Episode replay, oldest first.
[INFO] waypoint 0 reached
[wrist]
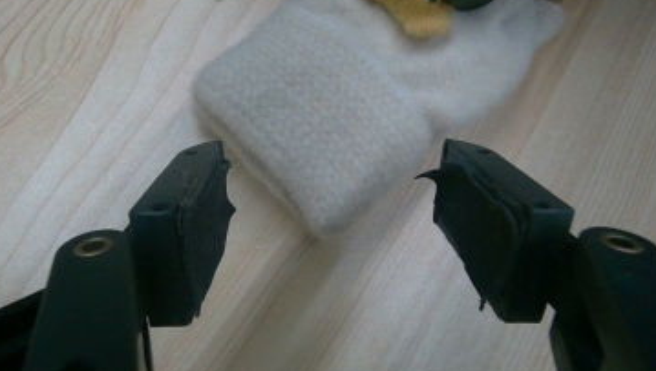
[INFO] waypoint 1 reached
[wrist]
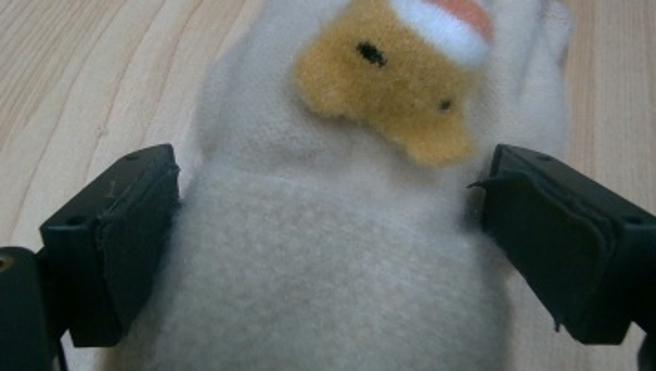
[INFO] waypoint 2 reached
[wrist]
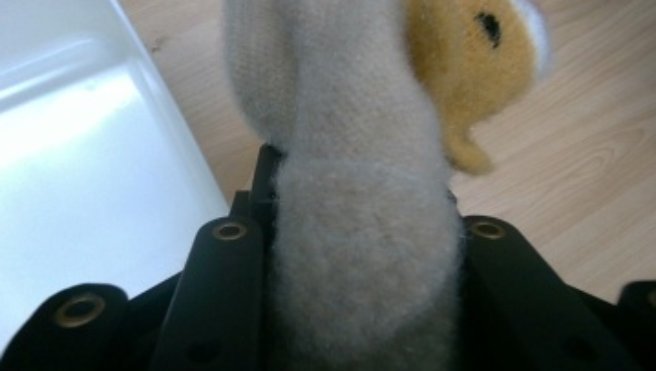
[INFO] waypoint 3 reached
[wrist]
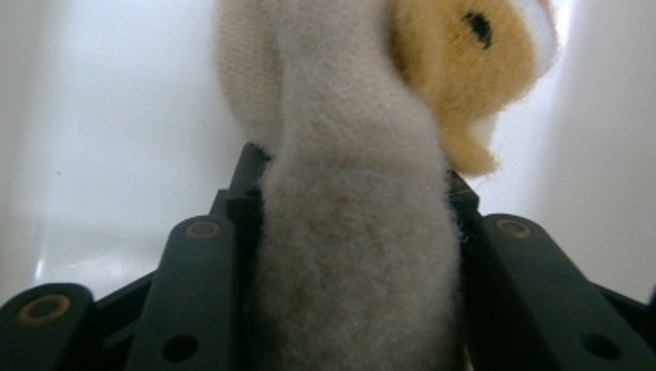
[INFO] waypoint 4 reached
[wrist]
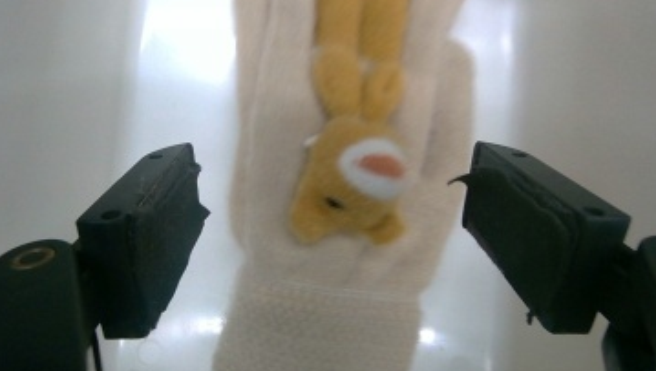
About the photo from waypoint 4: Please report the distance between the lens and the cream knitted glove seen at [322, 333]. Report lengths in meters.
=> 0.157 m
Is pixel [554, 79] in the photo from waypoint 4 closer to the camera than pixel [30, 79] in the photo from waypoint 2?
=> Yes
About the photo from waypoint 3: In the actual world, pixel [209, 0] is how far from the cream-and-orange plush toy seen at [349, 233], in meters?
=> 0.099 m
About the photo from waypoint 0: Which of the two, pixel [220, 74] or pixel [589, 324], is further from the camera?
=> Pixel [220, 74]
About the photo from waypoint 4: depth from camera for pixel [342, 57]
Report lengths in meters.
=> 0.160 m
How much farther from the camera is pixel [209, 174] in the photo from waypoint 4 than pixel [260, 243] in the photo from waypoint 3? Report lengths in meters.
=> 0.099 m
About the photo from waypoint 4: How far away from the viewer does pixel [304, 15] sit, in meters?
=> 0.159 m
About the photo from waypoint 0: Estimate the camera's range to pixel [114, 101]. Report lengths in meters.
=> 0.157 m
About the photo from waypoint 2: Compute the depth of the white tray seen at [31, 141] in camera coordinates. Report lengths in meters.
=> 0.253 m
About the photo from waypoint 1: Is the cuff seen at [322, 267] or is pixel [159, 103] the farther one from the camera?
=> Pixel [159, 103]
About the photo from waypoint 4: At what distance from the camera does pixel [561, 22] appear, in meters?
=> 0.202 m
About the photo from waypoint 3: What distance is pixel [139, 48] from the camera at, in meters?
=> 0.122 m
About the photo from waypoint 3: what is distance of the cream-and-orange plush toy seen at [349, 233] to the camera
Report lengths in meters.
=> 0.070 m
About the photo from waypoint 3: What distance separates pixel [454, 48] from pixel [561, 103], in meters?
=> 0.118 m
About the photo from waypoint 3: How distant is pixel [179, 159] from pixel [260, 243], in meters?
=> 0.066 m
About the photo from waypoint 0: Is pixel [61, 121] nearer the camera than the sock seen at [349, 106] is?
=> No
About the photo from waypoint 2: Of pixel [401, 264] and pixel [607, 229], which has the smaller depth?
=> Pixel [401, 264]
